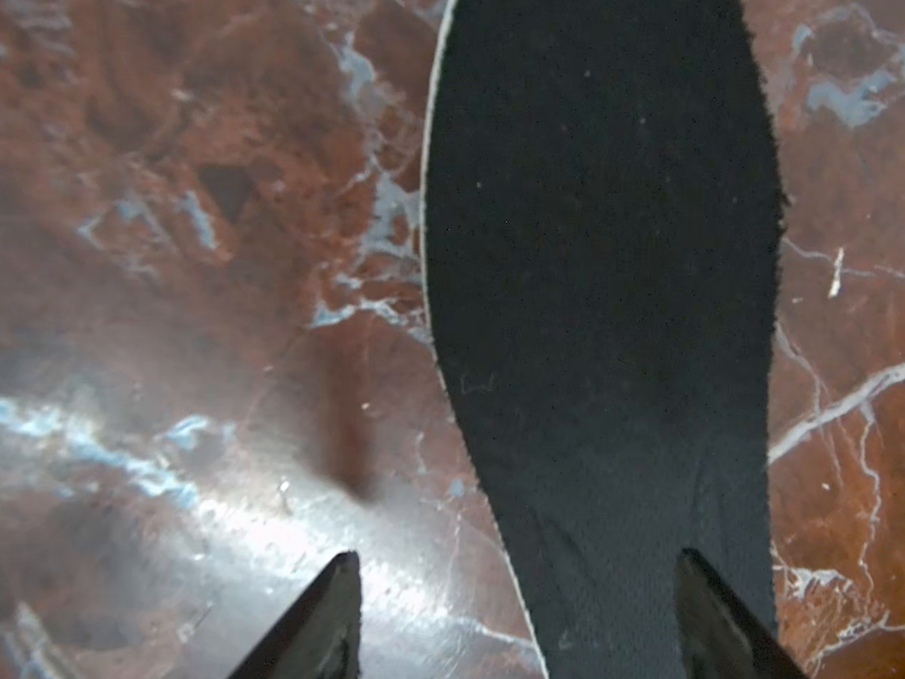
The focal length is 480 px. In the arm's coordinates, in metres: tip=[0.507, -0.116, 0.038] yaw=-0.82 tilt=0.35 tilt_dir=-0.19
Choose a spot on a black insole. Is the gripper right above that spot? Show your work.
Black insole: pixel (601, 184)
Going straight down, the gripper lands at: (500, 519)
Gap right in the image ≈ 0.022 m
Gap up in the image ≈ 0.071 m
Image right, in the arm's axes = (cos(yaw), sin(yaw)) = (cos(-0.82), sin(-0.82)) = (0.682, -0.731)
Image up, in the arm's axes = (-sin(yaw), cos(yaw)) = (0.731, 0.682)
Move = gap right × image right + gap up × image up = 0.022 × (0.682, -0.731) + 0.071 × (0.731, 0.682) = (0.067, 0.032) m
New position = tip + move = (0.507, -0.116) + (0.067, 0.032) = (0.574, -0.084) m
Length of the move = √(0.067² + 0.032²) = 0.074 m
Lined up (within 0.02 m)? 0.074 ≥ 0.02, so no
